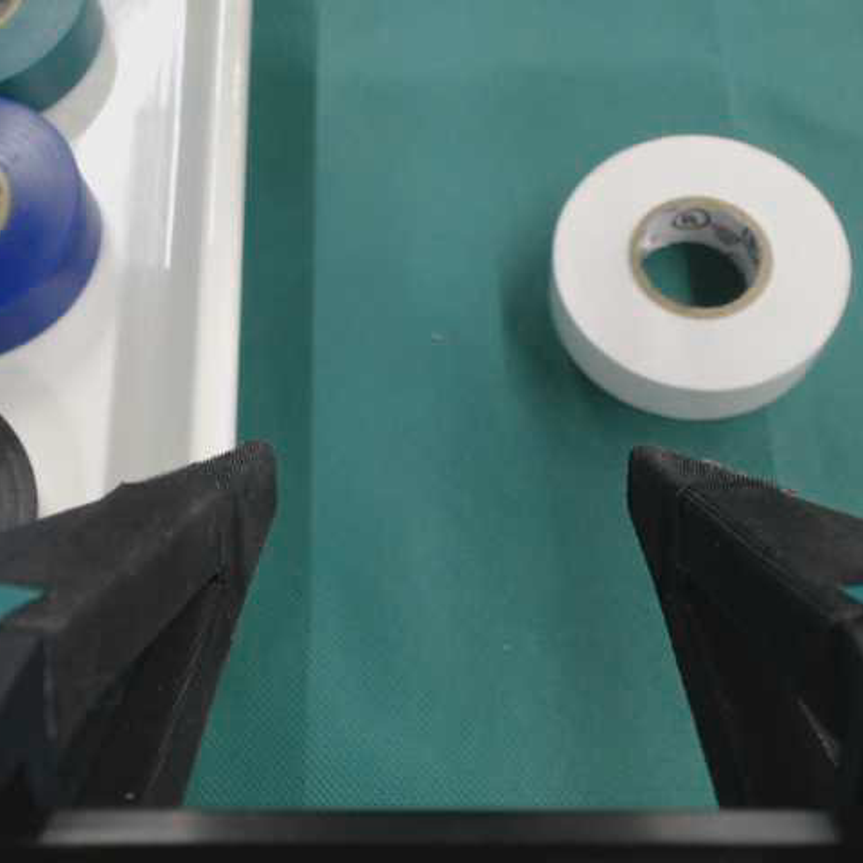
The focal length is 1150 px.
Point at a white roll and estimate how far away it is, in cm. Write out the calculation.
Pixel: (669, 358)
Edges: (552, 277), (849, 277)
Span in pixels = 849 - 552 = 297 px
True span ≈ 7.5 cm
Depth = focal length * true span / span in pixels = 1150 * 7.5 / 297 = 29.0 cm
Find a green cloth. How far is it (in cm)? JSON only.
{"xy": [453, 642], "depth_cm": 27.5}
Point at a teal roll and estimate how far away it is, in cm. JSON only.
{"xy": [26, 53], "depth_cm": 32.8}
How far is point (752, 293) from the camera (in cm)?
28.9
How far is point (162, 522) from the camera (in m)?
0.126
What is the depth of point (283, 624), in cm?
27.8
